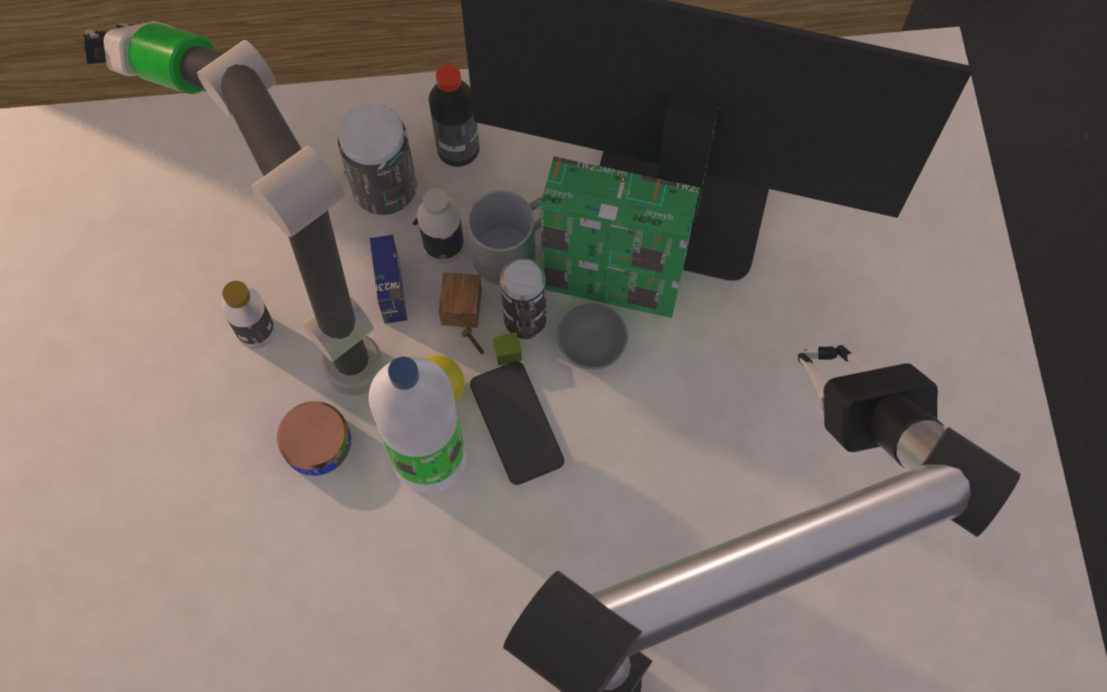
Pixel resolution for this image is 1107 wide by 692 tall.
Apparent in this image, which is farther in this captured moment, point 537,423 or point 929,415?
point 537,423

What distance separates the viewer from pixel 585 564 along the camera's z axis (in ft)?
5.41

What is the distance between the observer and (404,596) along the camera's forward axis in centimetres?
163.7

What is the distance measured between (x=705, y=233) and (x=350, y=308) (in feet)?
1.64

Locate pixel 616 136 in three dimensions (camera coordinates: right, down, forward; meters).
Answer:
(0.075, -0.250, 1.676)

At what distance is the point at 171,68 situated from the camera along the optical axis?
1.49 meters

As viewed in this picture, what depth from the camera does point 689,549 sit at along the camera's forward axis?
5.432ft

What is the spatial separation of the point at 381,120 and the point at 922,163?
63.3 centimetres

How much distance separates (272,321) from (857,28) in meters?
1.04

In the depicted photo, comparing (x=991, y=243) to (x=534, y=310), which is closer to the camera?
(x=534, y=310)

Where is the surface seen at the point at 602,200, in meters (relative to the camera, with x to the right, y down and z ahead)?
(0.054, -0.160, 1.551)

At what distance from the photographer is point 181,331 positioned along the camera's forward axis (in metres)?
1.76

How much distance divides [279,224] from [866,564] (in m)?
0.82

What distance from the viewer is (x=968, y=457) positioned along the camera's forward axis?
3.780 ft

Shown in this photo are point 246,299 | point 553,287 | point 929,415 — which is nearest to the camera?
point 929,415

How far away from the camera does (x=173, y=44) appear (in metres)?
1.49

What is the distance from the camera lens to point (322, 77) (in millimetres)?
2176
